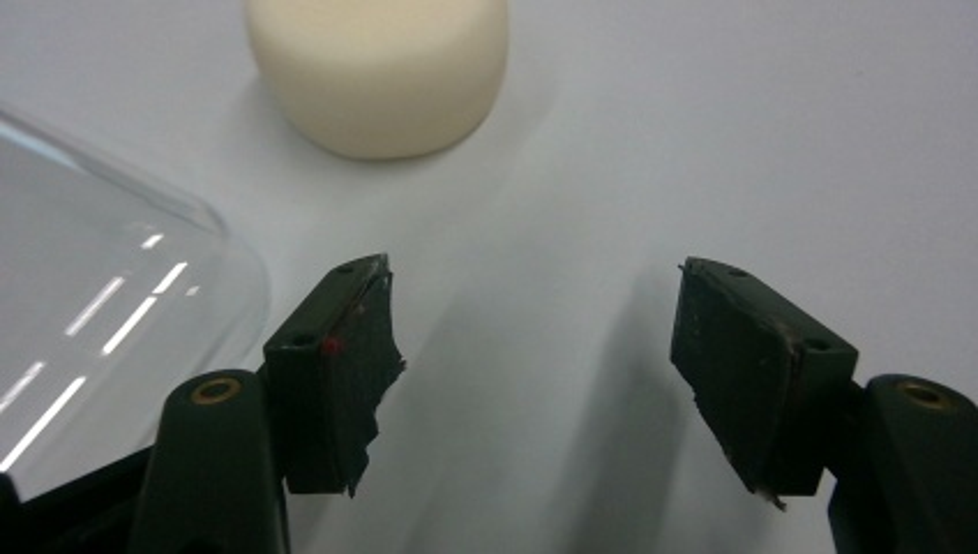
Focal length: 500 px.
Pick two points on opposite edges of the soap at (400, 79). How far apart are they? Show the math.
Real size ≈ 5.9 cm
Edges: (264, 79), (501, 79)
Size in pixels = 501 − 264 = 237 px
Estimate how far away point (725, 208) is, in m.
0.132
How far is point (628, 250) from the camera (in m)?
0.127
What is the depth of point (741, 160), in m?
0.139
